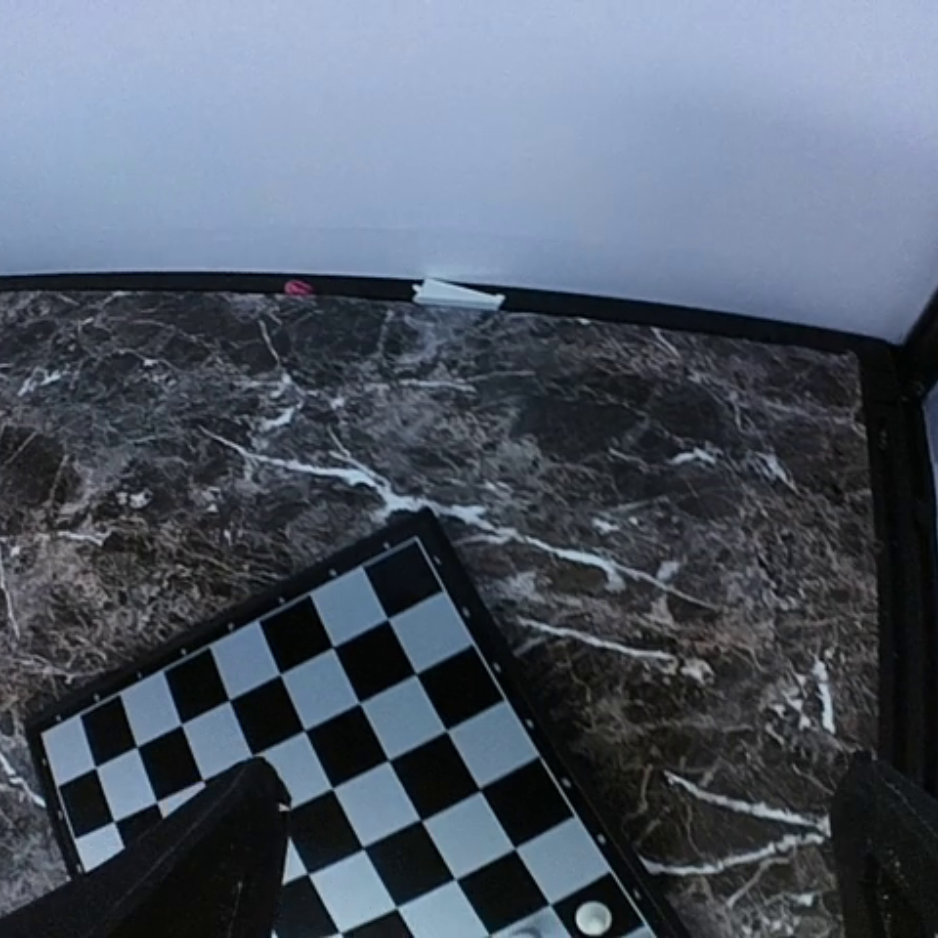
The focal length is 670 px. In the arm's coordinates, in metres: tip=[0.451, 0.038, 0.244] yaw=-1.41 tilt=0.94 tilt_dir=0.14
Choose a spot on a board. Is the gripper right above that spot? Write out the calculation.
Board: pixel (341, 733)
Going straight down, the gripper lands at: (546, 806)
Gap right in the image ≈ -0.099 m
Gap up in the image ≈ 0.030 m
Image right, in the arm's axes = (cos(yaw), sin(yaw)) = (cos(-1.41), sin(-1.41)) = (0.160, -0.987)
Image up, in the arm's axes = (-sin(yaw), cos(yaw)) = (0.987, 0.160)
Move = gap right × image right + gap up × image up = -0.099 × (0.160, -0.987) + 0.030 × (0.987, 0.160) = (0.014, 0.103) m
New position = tip + move = (0.451, 0.038) + (0.014, 0.103) = (0.465, 0.141) m
Length of the move = √(0.014² + 0.103²) = 0.104 m
Lined up (within 0.02 m)? 0.104 ≥ 0.02, so no
